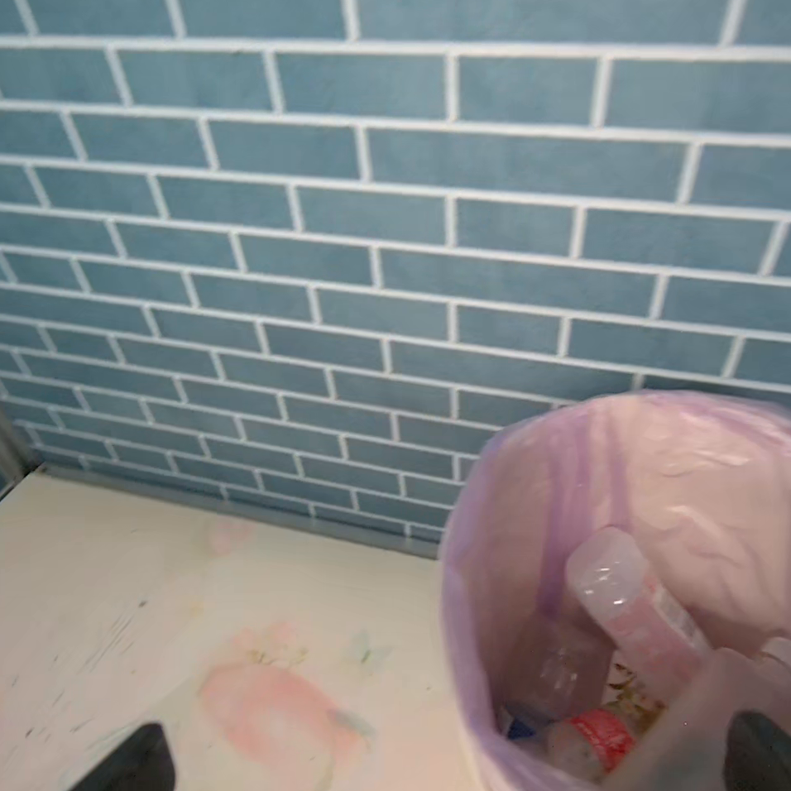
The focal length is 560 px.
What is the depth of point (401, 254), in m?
0.435
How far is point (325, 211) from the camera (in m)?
0.427
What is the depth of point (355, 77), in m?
0.358
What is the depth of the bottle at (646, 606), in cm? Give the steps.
Actual size ~ 5.0 cm
Opposite edges: (609, 635), (667, 591)
Apparent size = sqrt((667 - 609)**2 + (635 - 591)**2) = 73 px
Distance from the camera = focal length * actual size / apparent size = 560 * 5.0 / 73 = 38.4 cm
